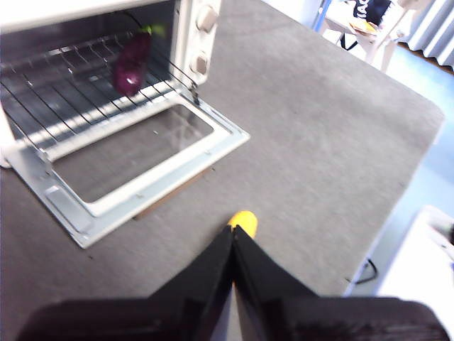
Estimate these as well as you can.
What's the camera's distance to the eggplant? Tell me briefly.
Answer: The camera sees the eggplant at a depth of 457 millimeters.
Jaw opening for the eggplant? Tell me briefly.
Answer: The span of the eggplant from edge to edge is 43 millimeters.
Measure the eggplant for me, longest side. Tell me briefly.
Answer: Tip to tip, the eggplant measures about 94 millimeters.
